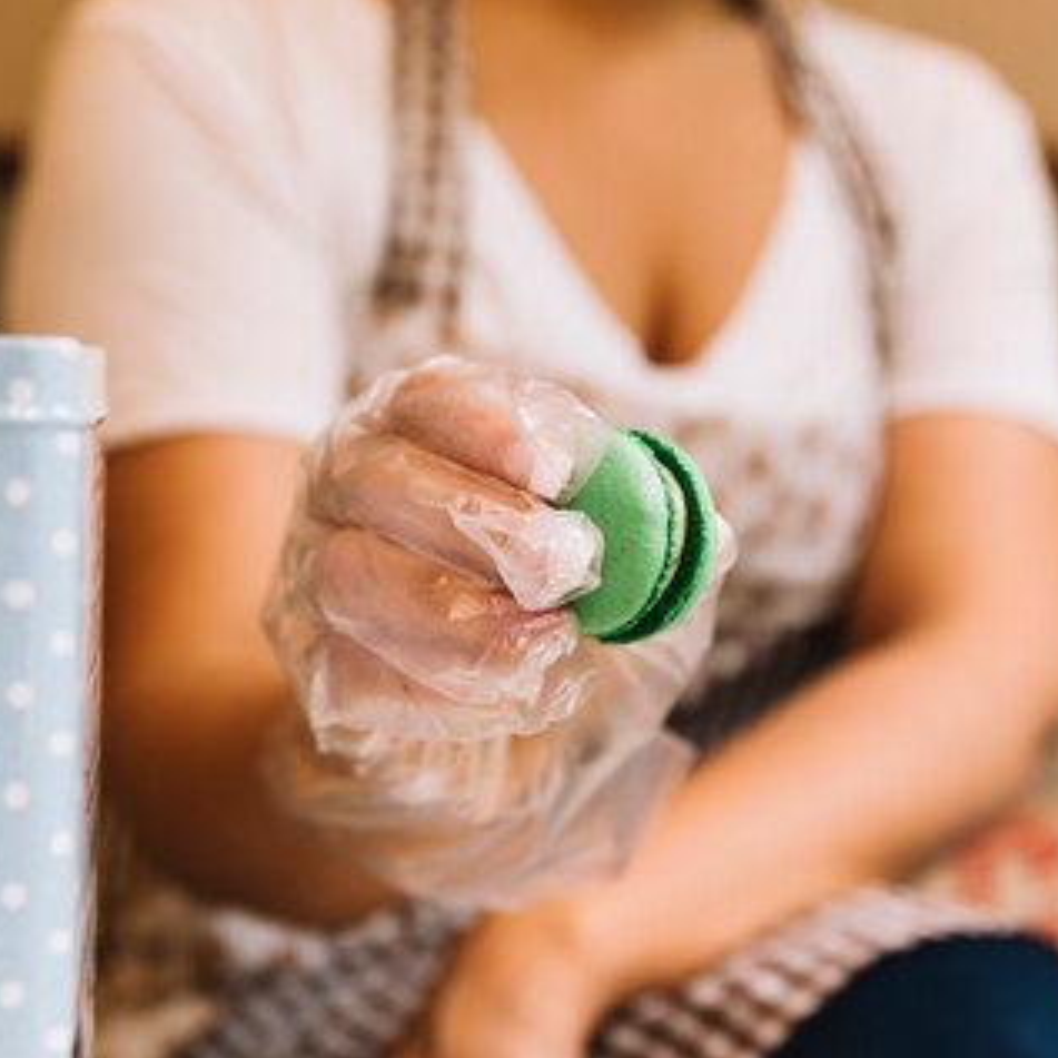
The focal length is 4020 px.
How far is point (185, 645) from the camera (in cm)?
130.0
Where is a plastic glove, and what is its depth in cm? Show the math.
Pixel: (465, 645)
Edge pixels: (425, 365), (512, 899)
Size in the image = sqrt((512 - 425)**2 + (899 - 365)**2) = 541 px
True size ~ 12.9 cm
Depth = focal length * true size / size in the image = 4020 * 12.9 / 541 = 95.9 cm
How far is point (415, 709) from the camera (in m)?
0.960
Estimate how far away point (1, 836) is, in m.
0.818
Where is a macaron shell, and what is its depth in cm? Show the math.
Pixel: (689, 539)
Edge pixels: (672, 625), (685, 455)
Size in the image = sqrt((685 - 672)**2 + (625 - 455)**2) = 170 px
True size ~ 3.7 cm
Depth = focal length * true size / size in the image = 4020 * 3.7 / 170 = 87.5 cm
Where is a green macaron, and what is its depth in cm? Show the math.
Pixel: (645, 535)
Edge pixels: (635, 639), (655, 435)
Size in the image = sqrt((655 - 635)**2 + (639 - 435)**2) = 205 px
True size ~ 4.5 cm
Depth = focal length * true size / size in the image = 4020 * 4.5 / 205 = 88.2 cm
